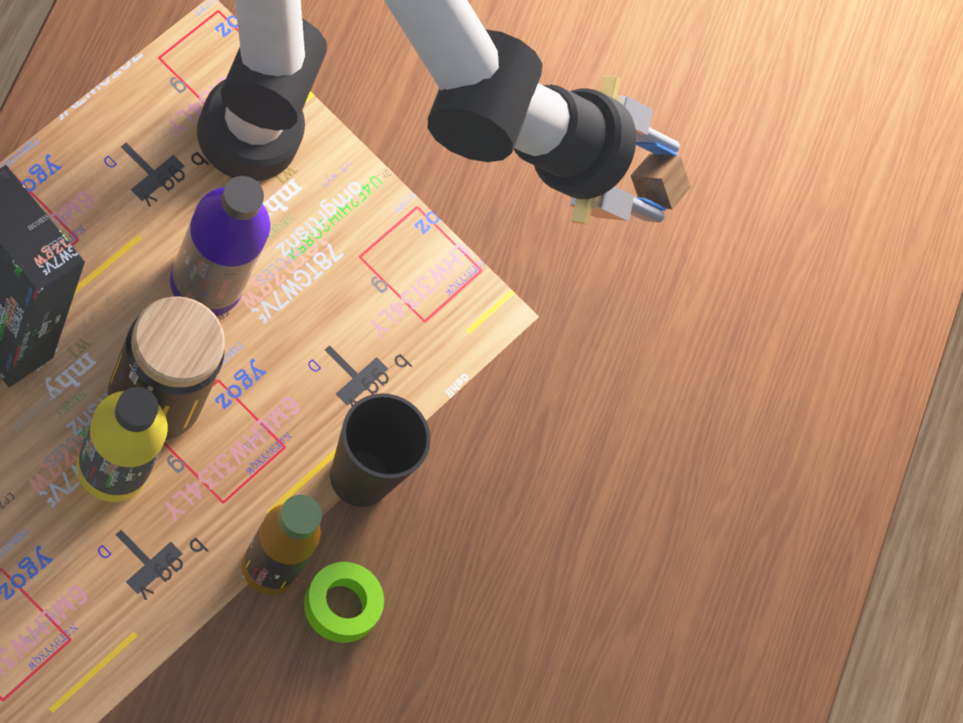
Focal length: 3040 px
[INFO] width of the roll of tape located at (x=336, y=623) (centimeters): 6
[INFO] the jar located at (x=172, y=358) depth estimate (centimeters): 222
